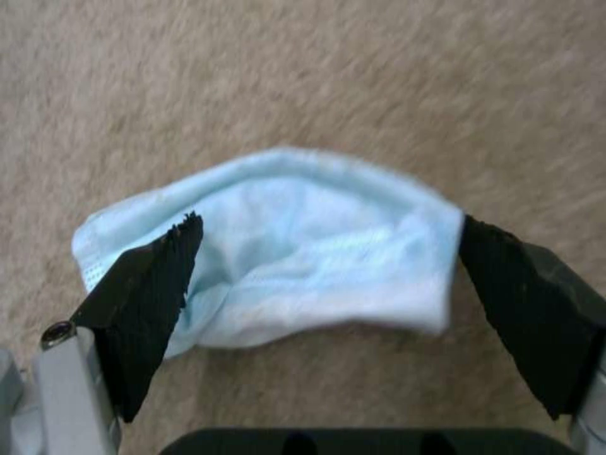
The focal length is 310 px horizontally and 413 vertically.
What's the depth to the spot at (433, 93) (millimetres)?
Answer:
137 millimetres
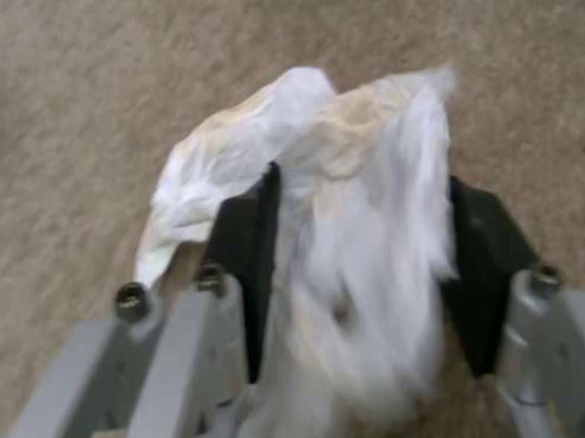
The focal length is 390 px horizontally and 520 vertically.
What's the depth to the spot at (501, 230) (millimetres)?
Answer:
96 millimetres
